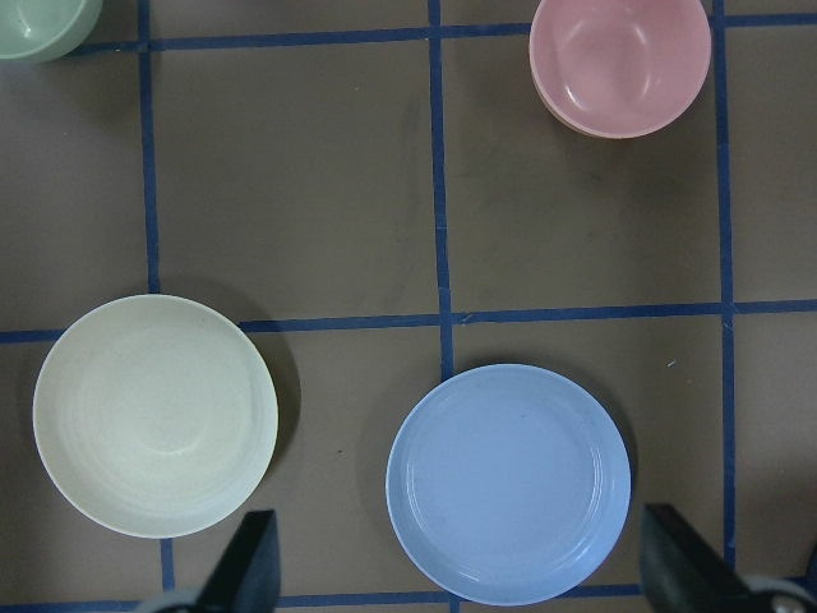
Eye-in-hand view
The z-distance from the camera to the blue plate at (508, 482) is 51 cm.
Compared with the jaws, the blue plate is off to the right.
